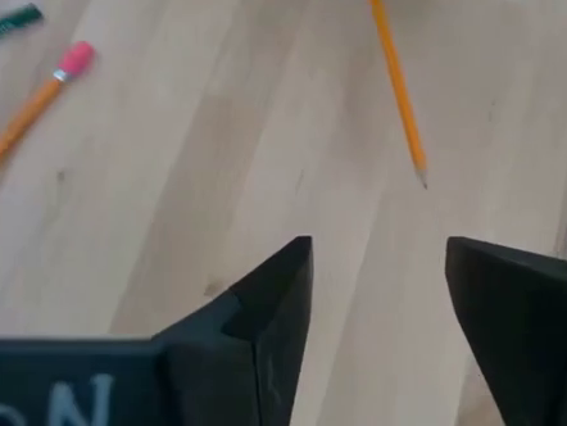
The orange pencil at (75, 62) has a depth from the camera of 27.5 cm.
For the TCP to aim directly at the orange pencil at (75, 62), the required in-plane correction is 18.2 cm left and 4.1 cm up.
